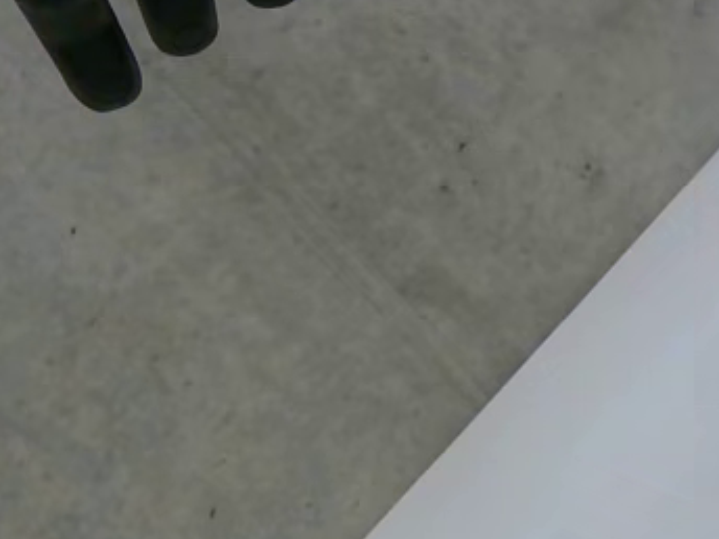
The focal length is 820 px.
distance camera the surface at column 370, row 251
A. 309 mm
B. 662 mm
B
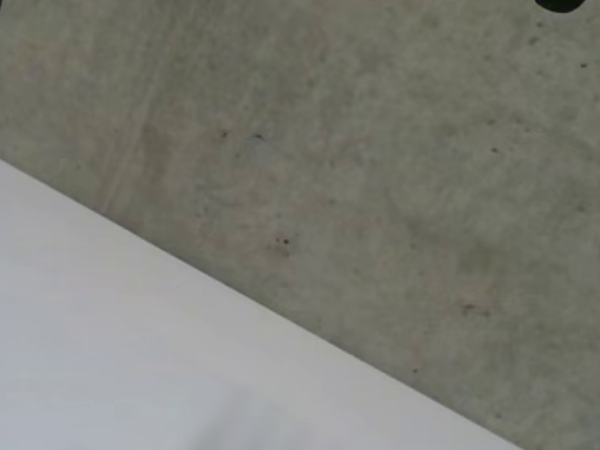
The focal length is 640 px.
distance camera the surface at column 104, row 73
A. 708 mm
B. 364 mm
A
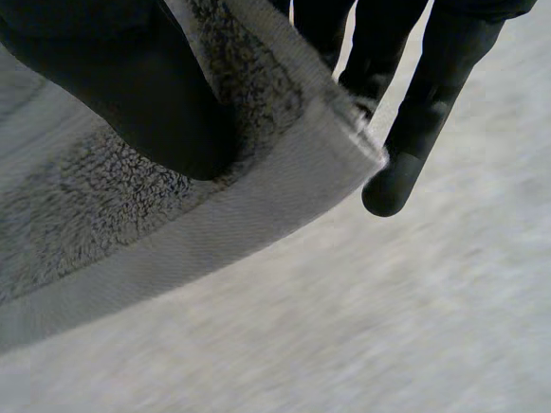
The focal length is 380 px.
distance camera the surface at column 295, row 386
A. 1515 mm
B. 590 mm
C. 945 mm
B
